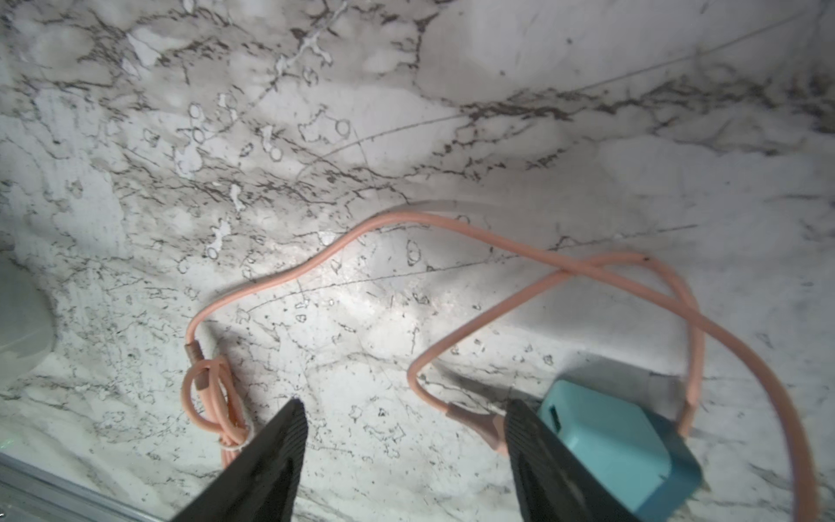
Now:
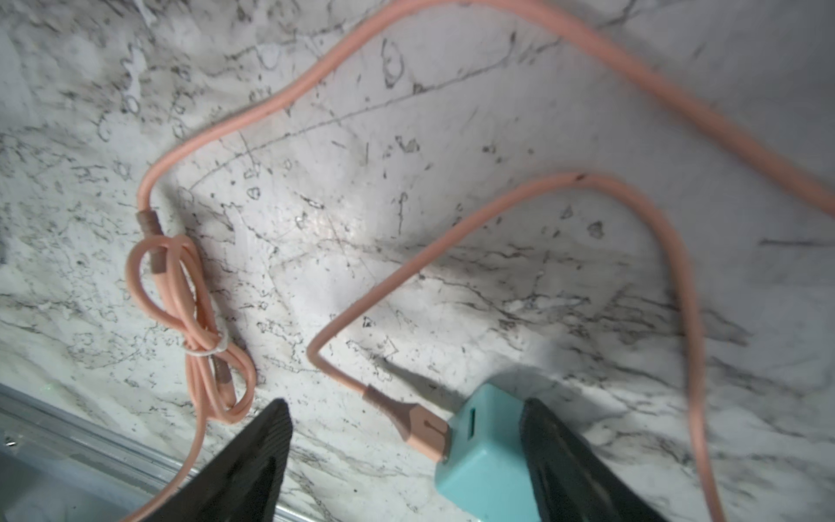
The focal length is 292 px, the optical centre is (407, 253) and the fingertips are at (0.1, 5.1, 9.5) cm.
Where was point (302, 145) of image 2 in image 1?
[343, 292]
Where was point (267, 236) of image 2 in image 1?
[307, 347]
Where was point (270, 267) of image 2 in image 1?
[306, 369]
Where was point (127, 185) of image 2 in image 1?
[193, 303]
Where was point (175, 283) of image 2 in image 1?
[215, 394]
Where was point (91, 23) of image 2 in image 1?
[192, 203]
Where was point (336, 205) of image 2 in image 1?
[365, 331]
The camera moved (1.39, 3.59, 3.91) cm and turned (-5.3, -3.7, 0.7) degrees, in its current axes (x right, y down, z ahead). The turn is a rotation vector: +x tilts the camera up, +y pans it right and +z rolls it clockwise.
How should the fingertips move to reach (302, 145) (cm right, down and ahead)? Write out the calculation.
In image 1: (343, 292)
Lens distortion: small, but non-square pixels can throw off triangulation
Depth by eye ≈ 9.3 cm
Right of the camera ≈ -3.3 cm
Down from the camera ≈ -3.2 cm
From the fingertips = (right, down, depth) - fingertips = (-3.3, -3.2, 9.3) - (0.1, 5.1, 9.5) = (-3.4, -8.3, -0.2) cm
Between the fingers? no
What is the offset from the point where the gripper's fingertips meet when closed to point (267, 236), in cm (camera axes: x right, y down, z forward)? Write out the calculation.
In image 1: (307, 347)
Lens distortion: small, but non-square pixels can throw off triangulation
Depth by eye ≈ 11.0 cm
Right of the camera = (x - centre x) * depth / focal length = (267 - 407) * 11.0 / 292 = -5.3 cm
Down from the camera = (y - centre y) * depth / focal length = (236 - 253) * 11.0 / 292 = -0.6 cm
From the fingertips = (right, down, depth) - fingertips = (-5.3, -0.6, 11.0) - (0.1, 5.1, 9.5) = (-5.4, -5.7, 1.5) cm
Between the fingers? no
